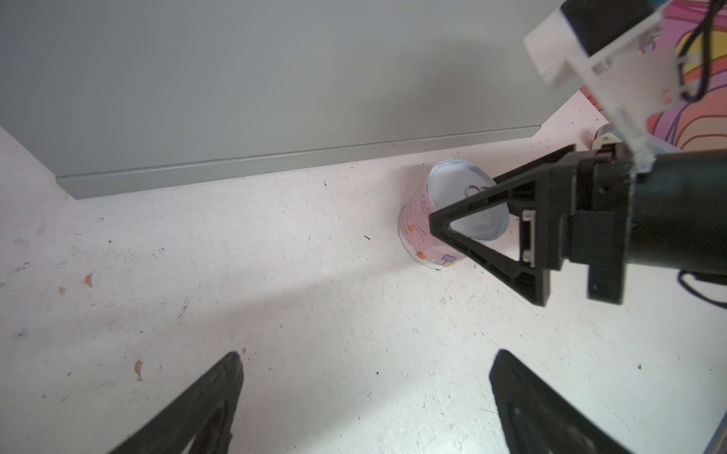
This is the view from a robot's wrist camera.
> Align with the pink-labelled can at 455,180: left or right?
right
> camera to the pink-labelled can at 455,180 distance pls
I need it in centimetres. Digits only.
21.7
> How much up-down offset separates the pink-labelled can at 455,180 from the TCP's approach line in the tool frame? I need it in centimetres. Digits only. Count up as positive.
+2.1
